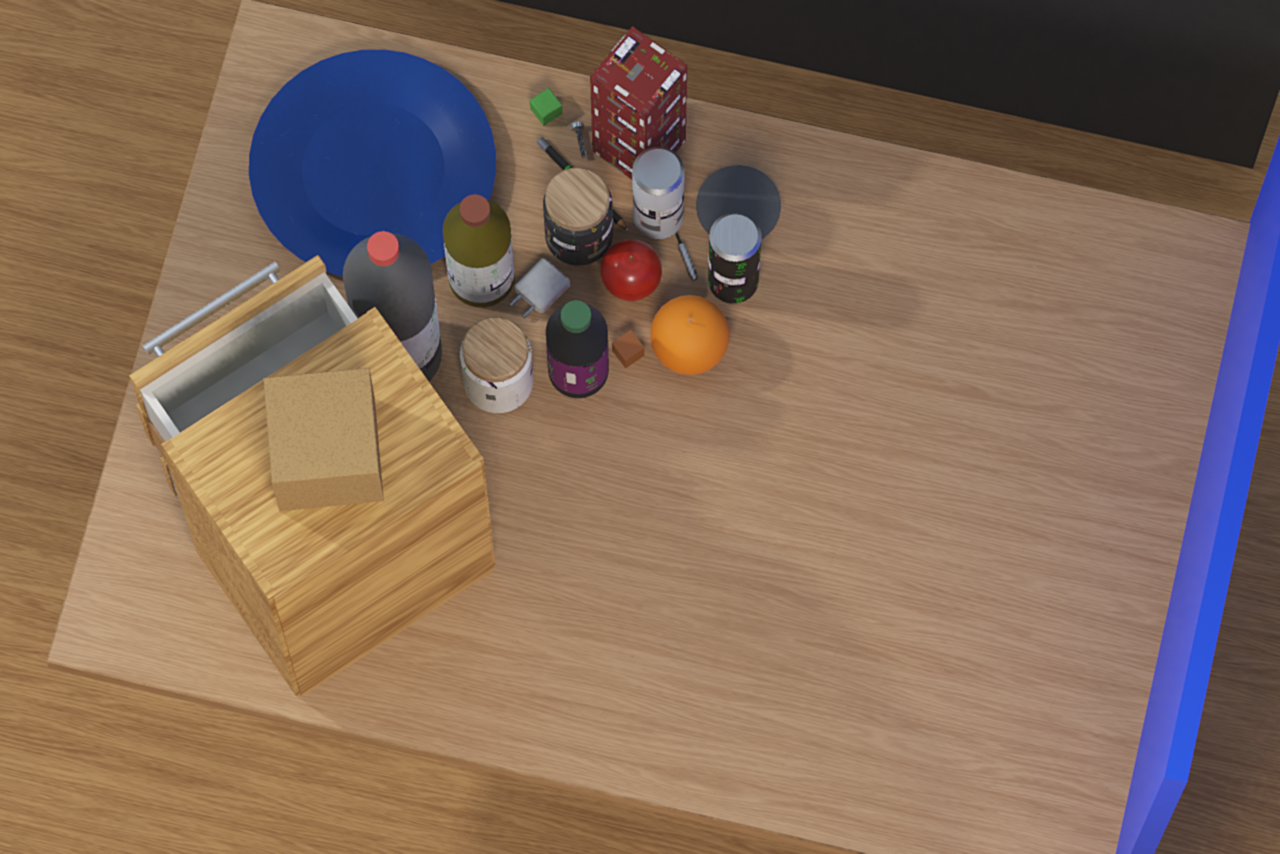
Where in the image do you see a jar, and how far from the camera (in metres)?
[578,216], 4.596 metres

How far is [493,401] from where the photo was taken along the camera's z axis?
181.34 inches

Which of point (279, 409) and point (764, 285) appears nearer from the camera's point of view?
point (279, 409)

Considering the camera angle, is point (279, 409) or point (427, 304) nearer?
point (279, 409)

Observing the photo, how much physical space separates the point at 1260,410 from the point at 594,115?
909 mm

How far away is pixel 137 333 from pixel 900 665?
1231 mm

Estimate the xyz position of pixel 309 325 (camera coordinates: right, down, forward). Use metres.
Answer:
(-0.325, -0.100, 4.424)

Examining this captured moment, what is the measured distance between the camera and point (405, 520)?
4.265m

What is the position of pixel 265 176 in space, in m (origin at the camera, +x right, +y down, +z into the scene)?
(-0.393, -0.263, 4.714)

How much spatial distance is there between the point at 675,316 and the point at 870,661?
1.328 feet

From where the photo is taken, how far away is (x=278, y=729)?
5206 mm

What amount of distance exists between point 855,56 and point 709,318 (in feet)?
2.889

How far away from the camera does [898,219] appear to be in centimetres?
471.4

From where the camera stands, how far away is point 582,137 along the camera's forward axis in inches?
186.53

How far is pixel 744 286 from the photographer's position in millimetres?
4637

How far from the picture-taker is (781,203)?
4.720 meters

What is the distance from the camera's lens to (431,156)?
15.531 feet

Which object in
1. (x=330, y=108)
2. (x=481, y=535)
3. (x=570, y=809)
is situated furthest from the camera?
(x=570, y=809)

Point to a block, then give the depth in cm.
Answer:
[546,106], 472.9 cm
